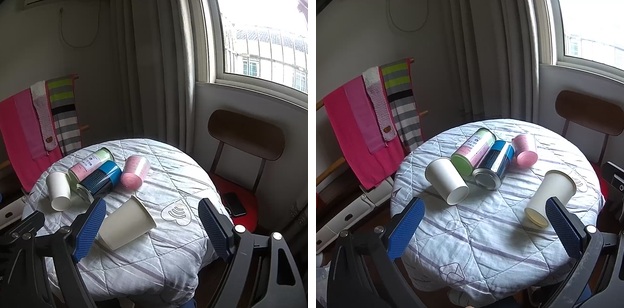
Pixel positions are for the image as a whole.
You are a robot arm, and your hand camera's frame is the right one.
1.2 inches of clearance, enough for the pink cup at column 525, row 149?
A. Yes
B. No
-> B
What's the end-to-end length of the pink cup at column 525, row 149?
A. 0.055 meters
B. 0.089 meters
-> B
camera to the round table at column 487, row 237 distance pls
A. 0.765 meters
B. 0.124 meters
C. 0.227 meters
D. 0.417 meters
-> C
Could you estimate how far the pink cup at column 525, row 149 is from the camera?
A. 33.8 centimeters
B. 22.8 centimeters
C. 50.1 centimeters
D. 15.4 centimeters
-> A
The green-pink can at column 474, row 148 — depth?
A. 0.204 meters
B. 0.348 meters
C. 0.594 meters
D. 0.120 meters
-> B
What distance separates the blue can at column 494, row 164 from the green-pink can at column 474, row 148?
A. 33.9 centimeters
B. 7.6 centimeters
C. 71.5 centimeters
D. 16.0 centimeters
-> B
